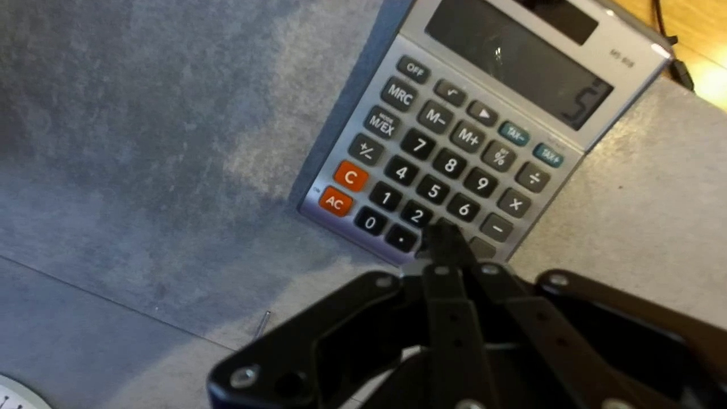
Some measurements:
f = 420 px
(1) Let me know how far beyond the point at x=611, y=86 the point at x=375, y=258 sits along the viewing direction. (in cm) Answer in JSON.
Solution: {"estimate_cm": 3.8}
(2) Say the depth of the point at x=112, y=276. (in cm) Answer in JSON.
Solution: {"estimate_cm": 21.7}
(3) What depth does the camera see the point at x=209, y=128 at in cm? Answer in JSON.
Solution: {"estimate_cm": 20.0}
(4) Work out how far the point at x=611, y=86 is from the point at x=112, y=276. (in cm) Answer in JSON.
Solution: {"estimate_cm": 25.7}
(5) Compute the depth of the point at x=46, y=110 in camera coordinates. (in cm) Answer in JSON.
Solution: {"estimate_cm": 19.7}
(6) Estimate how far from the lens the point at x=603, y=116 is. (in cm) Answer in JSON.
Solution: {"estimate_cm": 18.6}
